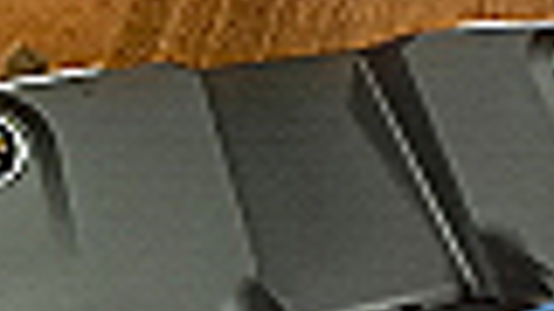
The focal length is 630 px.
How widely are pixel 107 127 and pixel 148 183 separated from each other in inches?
2.06

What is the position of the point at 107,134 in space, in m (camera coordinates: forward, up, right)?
(0.451, 0.015, -0.125)

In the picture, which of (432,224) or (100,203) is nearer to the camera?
(100,203)

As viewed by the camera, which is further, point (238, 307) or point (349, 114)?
point (349, 114)

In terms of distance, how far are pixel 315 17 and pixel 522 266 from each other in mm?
487

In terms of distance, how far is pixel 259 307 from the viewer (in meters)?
0.443

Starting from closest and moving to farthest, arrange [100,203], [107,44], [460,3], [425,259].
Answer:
[100,203]
[425,259]
[107,44]
[460,3]

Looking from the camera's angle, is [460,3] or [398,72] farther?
[460,3]

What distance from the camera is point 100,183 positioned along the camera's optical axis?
0.437 m

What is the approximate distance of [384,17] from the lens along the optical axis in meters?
0.950

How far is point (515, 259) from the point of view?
1.742 ft

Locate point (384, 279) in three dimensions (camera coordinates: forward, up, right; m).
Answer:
(0.505, -0.098, 0.082)

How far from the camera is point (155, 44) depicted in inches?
31.11

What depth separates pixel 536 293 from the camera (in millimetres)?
530

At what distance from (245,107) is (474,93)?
19.9 centimetres

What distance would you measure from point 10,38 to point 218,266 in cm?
45.0

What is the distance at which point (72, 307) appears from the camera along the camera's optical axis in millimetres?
407

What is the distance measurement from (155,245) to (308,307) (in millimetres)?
129

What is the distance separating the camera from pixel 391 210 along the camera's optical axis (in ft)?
1.744

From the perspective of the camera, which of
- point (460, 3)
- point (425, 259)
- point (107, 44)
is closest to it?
point (425, 259)

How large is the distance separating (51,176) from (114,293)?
94 mm

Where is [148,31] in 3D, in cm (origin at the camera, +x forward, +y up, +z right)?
(79.5, 15.9, -16.4)

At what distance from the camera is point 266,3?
87.2 centimetres
